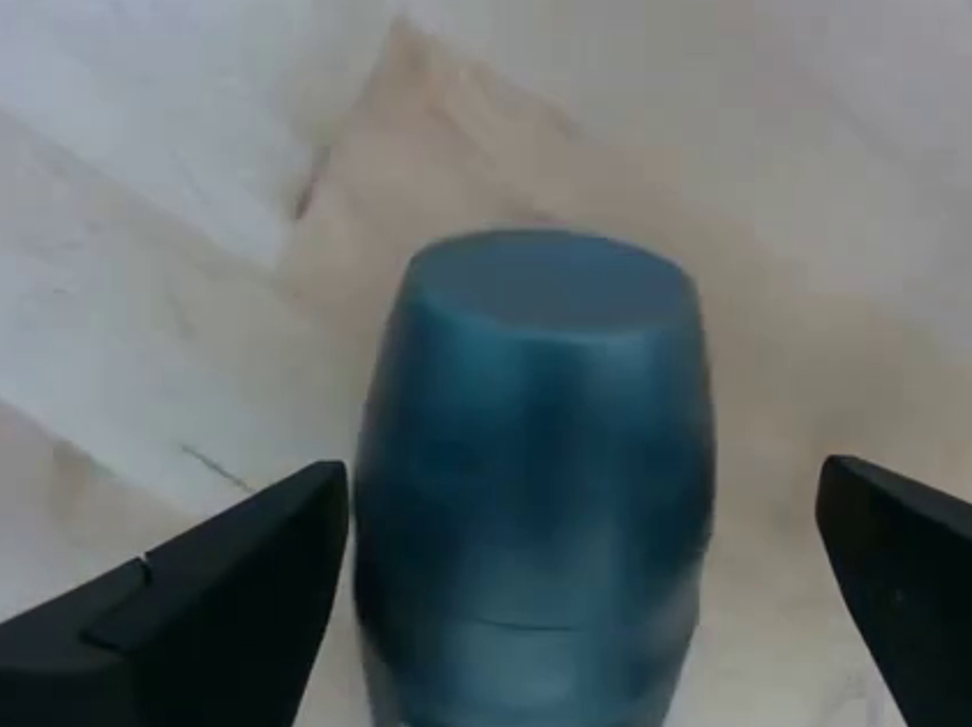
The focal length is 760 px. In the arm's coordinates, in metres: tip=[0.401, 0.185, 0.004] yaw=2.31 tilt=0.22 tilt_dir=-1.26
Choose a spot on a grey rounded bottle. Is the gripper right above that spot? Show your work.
Grey rounded bottle: pixel (534, 492)
Where the gripper would land: (602, 502)
Offset right in the picture ≈ -0.004 m
Offset up in the picture ≈ 0.013 m
Picture right, in the arm's axes = (cos(yaw), sin(yaw)) = (cos(2.31), sin(2.31)) = (-0.674, 0.739)
Picture up, in the arm's axes = (-sin(yaw), cos(yaw)) = (-0.739, -0.674)
Move = offset right * picture right + offset up * picture up = -0.004 * (-0.674, 0.739) + 0.013 * (-0.739, -0.674) = (-0.007, -0.012) m
Goal = tip + move = (0.401, 0.185) + (-0.007, -0.012) = (0.394, 0.173) m
Distance to move = sqrt((-0.007)^2 + (-0.012)^2) = 0.014 m
Lined up (within 0.02 m)? 0.014 < 0.02, so yes
